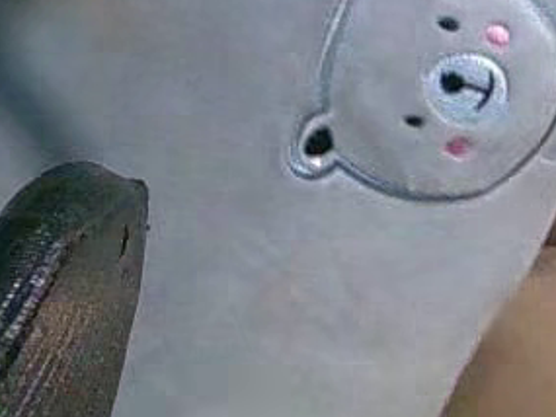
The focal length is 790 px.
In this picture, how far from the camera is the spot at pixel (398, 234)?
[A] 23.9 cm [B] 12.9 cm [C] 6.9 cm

A

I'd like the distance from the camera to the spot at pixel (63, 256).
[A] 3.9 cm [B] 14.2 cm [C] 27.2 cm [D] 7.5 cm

D

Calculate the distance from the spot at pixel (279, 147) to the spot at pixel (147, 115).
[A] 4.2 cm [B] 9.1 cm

A

